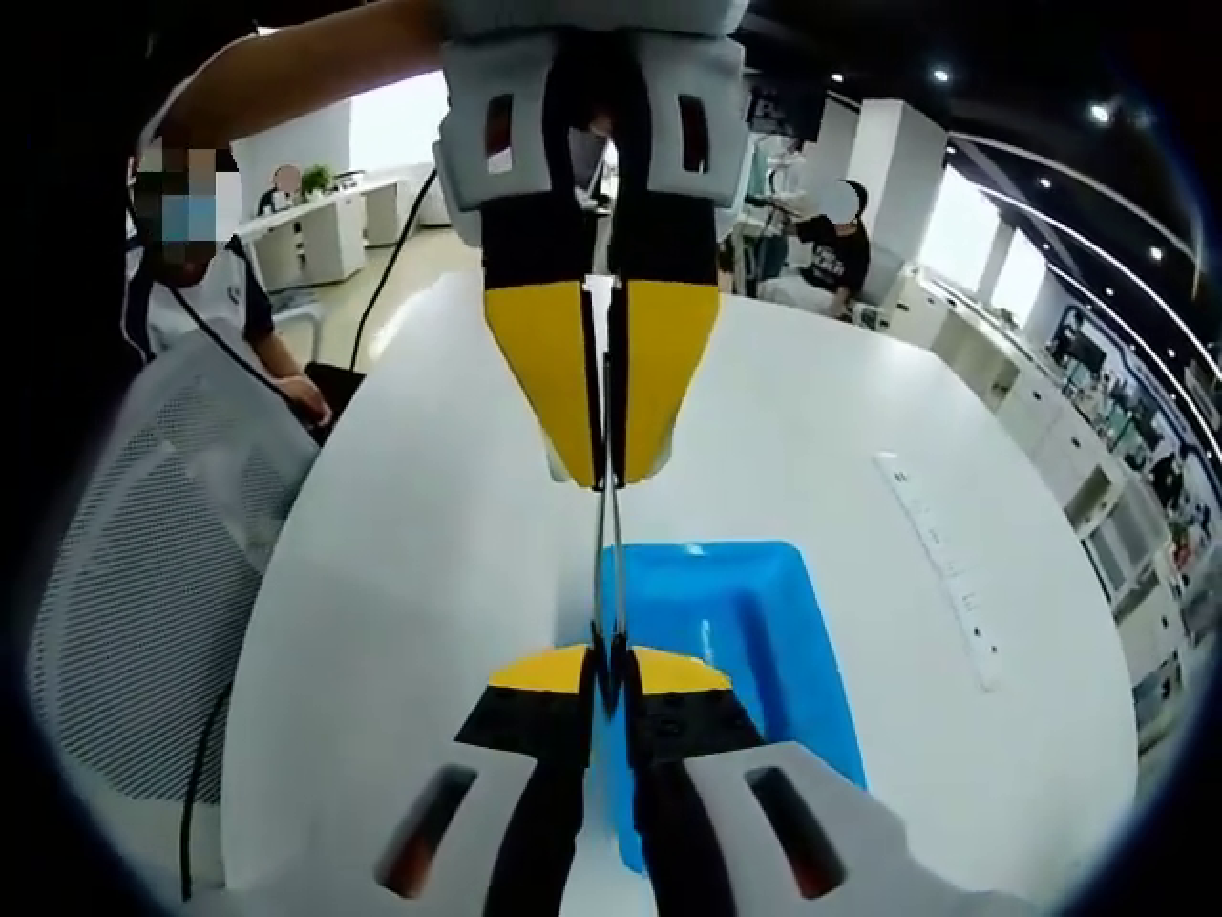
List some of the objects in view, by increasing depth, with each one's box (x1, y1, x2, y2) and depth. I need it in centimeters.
1. blue plastic tray: [596, 543, 867, 873], 24.3 cm
2. white cabinet: [302, 193, 367, 283], 217.5 cm
3. white cabinet: [886, 277, 949, 350], 234.0 cm
4. white cabinet: [363, 180, 412, 246], 276.5 cm

